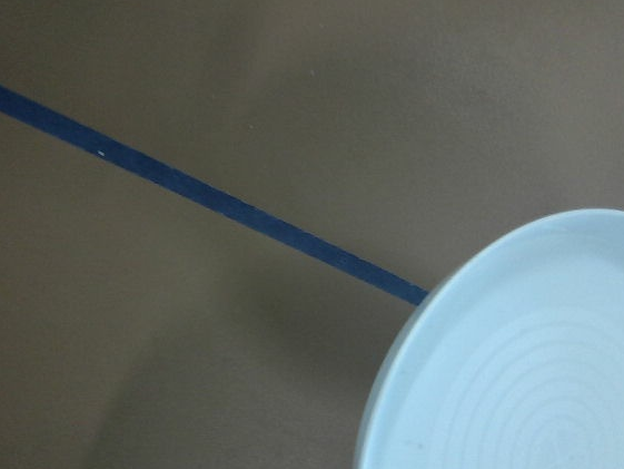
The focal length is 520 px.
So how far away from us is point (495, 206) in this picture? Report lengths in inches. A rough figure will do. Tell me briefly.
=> Looking through the camera, point (495, 206) is about 11 in away.
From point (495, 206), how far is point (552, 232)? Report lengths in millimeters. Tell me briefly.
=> In the real scene, point (495, 206) and point (552, 232) are separated by 94 mm, point to point.
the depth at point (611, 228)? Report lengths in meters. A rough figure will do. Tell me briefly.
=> Point (611, 228) appears at a camera distance of 0.19 m.
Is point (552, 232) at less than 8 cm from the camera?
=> No
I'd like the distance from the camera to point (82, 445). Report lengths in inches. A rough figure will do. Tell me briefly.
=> Point (82, 445) appears at a camera distance of 9 in.
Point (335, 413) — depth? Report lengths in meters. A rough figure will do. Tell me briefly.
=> Point (335, 413) sits 0.27 m from the camera.
